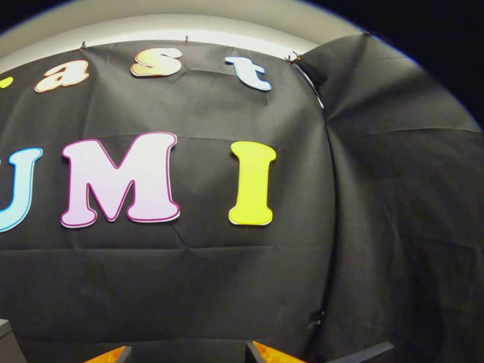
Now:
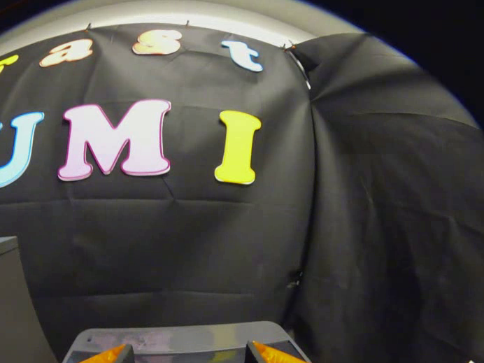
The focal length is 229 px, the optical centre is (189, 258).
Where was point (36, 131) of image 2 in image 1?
[35, 170]
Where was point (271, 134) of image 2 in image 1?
[287, 164]
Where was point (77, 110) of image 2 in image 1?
[76, 146]
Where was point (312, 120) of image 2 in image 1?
[329, 144]
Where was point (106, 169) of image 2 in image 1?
[111, 216]
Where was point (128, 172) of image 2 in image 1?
[135, 219]
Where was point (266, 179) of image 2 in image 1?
[284, 216]
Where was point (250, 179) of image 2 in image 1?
[267, 219]
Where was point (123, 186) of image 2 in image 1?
[130, 234]
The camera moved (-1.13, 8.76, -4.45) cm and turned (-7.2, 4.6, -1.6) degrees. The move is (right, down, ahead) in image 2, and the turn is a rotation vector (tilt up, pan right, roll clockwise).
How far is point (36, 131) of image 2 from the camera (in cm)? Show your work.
In image 1: (35, 170)
Lens distortion: too large to triangulate
Depth ≈ 51.4 cm
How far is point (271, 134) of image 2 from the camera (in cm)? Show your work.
In image 1: (287, 164)
Lens distortion: too large to triangulate
Depth ≈ 70.8 cm
